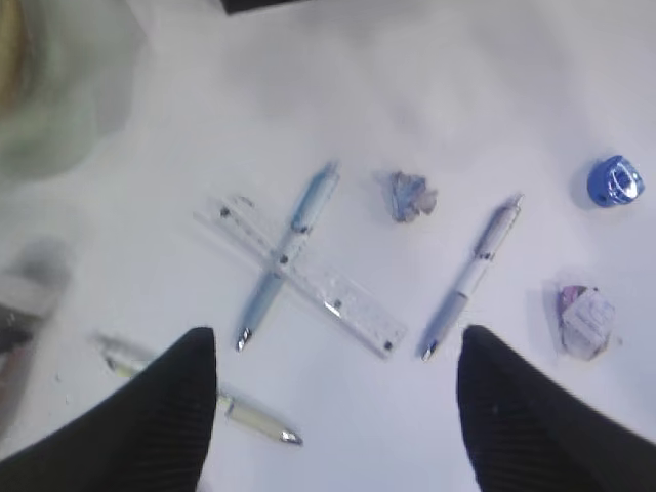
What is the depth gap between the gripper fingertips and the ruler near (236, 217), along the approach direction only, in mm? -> That'd be 215 mm.
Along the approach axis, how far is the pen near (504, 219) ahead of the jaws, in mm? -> The pen near (504, 219): 259 mm.
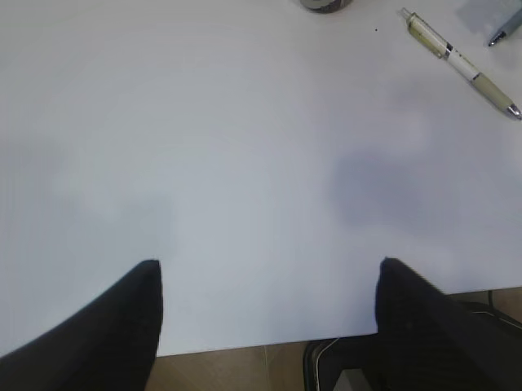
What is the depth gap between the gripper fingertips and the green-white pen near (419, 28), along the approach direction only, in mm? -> That'd be 308 mm.
